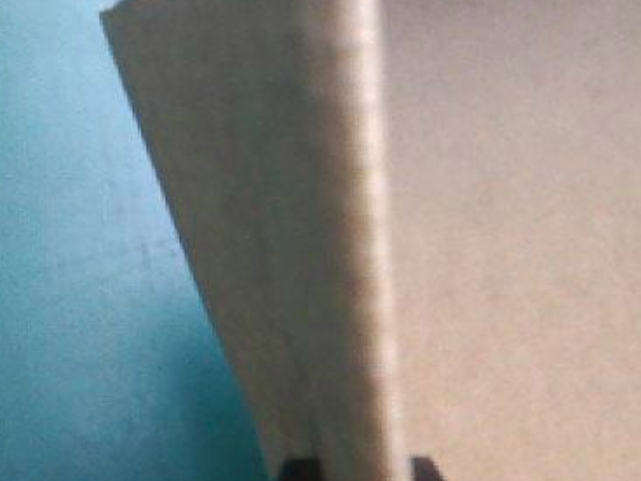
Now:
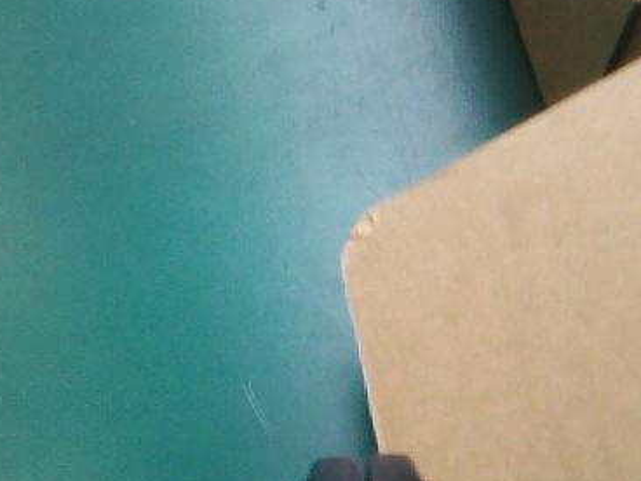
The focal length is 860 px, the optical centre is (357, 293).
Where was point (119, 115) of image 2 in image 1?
out of view
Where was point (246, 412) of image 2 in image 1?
out of view
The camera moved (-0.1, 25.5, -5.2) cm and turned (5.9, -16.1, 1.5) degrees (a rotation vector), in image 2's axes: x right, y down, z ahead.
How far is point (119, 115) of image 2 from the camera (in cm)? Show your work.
Match in image 1: out of view, so can't triangulate
Estimated depth ≈ 31.3 cm
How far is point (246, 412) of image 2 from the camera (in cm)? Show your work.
Match in image 1: out of view, so can't triangulate
Estimated depth ≈ 28.1 cm
